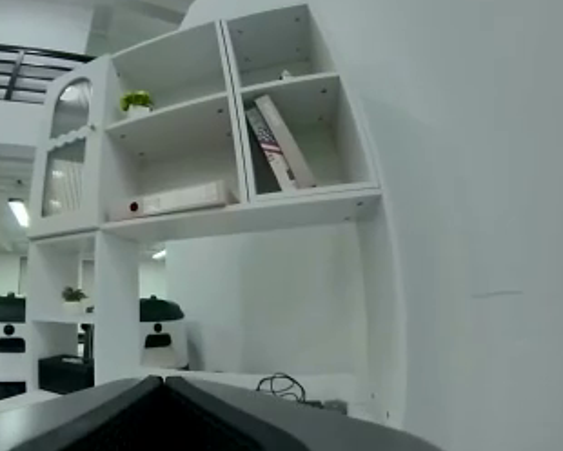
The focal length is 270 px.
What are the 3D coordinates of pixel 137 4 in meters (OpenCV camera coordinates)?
(-1.463, -2.740, 2.527)

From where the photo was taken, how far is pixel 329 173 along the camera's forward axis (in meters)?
0.836

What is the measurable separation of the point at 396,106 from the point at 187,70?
2.242 feet

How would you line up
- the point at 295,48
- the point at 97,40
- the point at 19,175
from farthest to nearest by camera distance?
the point at 97,40, the point at 19,175, the point at 295,48

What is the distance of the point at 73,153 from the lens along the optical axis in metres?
0.641

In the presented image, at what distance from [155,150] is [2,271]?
440.8 centimetres

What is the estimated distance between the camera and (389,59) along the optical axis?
83.2 centimetres

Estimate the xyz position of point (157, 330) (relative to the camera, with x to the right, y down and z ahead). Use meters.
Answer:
(-0.614, 0.550, 1.254)

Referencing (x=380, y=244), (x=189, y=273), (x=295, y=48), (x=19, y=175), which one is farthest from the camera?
(x=19, y=175)

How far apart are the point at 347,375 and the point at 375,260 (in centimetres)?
31.7

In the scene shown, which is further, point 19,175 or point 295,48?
point 19,175

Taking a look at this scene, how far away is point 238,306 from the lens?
124.4 centimetres

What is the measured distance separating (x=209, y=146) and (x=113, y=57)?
456 mm

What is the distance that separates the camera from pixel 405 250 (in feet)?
2.556

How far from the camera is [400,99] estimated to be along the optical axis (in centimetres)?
81.4

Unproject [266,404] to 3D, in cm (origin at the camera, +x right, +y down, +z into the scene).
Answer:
(-0.2, 6.0, 8.5)

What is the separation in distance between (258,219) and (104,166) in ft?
1.482

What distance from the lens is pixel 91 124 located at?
651 mm

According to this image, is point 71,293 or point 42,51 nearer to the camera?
point 71,293

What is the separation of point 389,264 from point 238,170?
14.89 inches

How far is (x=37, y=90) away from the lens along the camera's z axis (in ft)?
5.149

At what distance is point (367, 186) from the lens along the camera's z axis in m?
0.607
